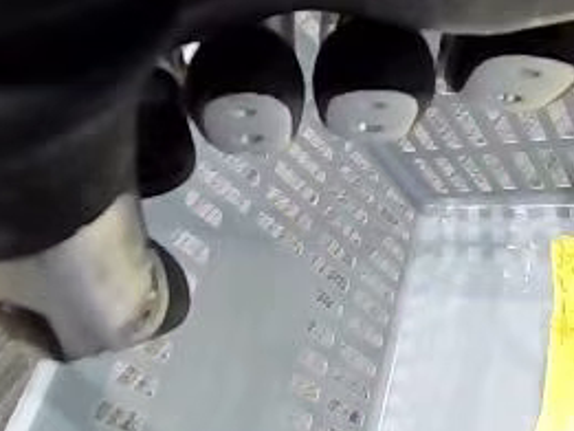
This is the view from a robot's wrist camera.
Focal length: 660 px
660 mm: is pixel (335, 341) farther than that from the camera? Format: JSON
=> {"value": false}
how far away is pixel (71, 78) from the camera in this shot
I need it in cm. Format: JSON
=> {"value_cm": 5.9}
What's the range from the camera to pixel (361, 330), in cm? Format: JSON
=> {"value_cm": 33.4}
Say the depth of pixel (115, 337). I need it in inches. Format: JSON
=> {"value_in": 3.9}
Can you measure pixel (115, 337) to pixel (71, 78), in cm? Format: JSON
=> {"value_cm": 5.1}
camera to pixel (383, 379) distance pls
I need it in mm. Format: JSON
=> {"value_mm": 348}
